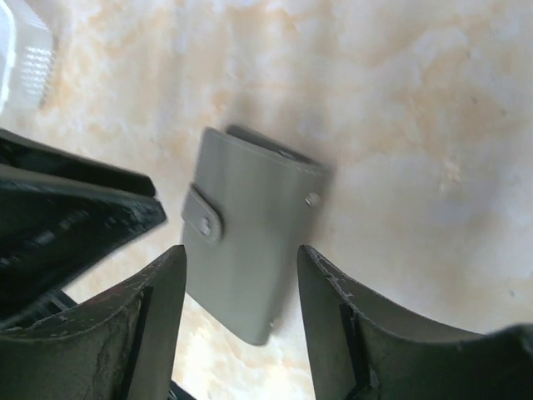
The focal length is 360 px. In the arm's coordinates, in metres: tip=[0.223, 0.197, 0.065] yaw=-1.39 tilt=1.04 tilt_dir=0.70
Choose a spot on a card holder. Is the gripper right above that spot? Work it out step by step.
Card holder: at (254, 195)
Where the gripper would land: (289, 243)
Offset right in the image ≈ -0.018 m
Offset up in the image ≈ 0.023 m
Image right, in the arm's axes = (cos(yaw), sin(yaw)) = (cos(-1.39), sin(-1.39)) = (0.180, -0.984)
Image up, in the arm's axes = (-sin(yaw), cos(yaw)) = (0.984, 0.180)
Move = offset right × image right + offset up × image up = -0.018 × (0.180, -0.984) + 0.023 × (0.984, 0.180) = (0.019, 0.022) m
Target = tip + move = (0.223, 0.197) + (0.019, 0.022) = (0.242, 0.219) m
Distance to move = √(0.019² + 0.022²) = 0.029 m
Lined up (within 0.02 m)? 0.029 ≥ 0.02, so no
